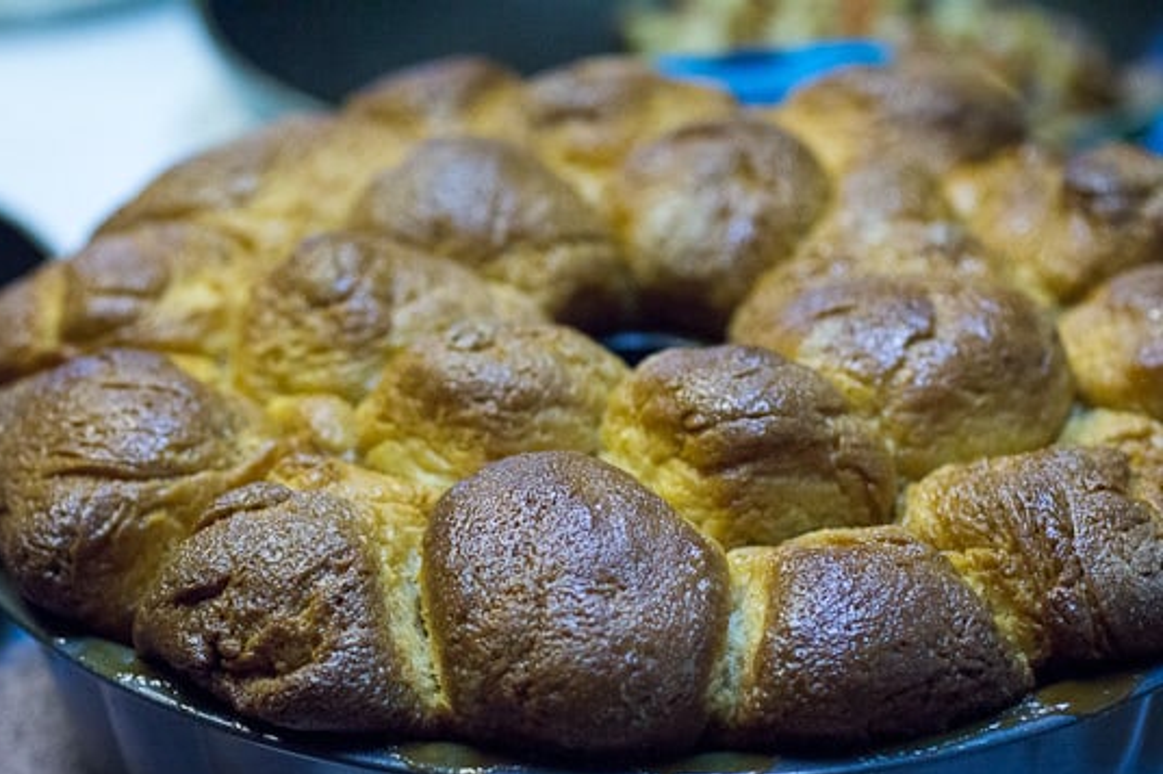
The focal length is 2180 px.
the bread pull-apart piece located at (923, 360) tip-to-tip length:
6.3 cm
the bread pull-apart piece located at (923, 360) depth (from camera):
40.0 cm
